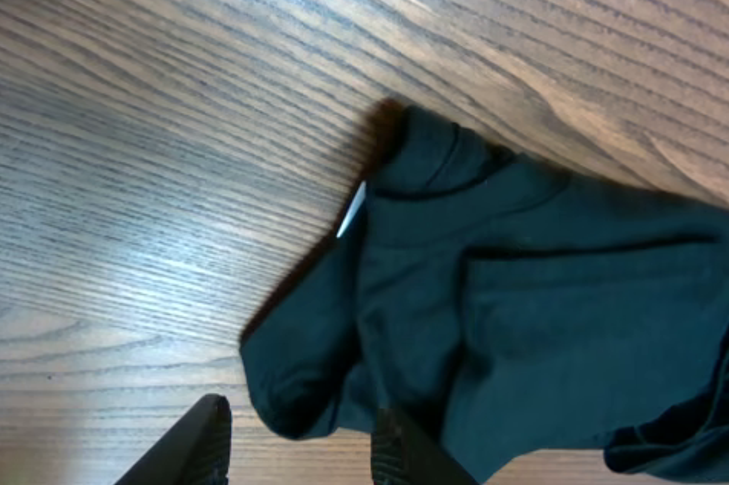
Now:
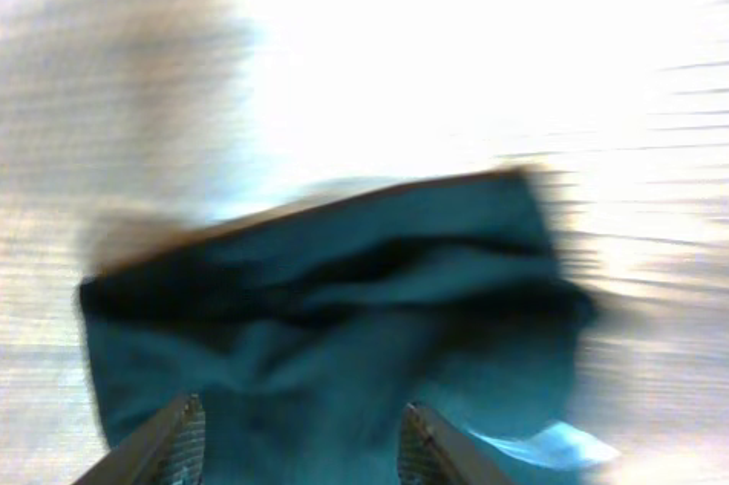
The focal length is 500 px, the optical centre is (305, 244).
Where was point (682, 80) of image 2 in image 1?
out of view
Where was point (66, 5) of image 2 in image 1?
out of view
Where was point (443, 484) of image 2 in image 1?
on the gripper
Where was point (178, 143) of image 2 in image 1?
out of view
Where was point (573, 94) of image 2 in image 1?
out of view
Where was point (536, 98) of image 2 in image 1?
out of view
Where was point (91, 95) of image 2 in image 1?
out of view
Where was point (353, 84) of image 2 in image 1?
out of view
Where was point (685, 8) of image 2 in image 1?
out of view
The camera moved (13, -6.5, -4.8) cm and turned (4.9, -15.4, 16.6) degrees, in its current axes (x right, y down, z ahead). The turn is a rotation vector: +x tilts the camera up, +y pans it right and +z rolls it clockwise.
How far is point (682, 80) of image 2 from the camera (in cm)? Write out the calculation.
Same point in image 1: out of view, so can't triangulate
Estimated depth: about 20.7 cm
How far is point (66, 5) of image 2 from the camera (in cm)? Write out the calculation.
Same point in image 1: out of view, so can't triangulate
Estimated depth: about 17.2 cm
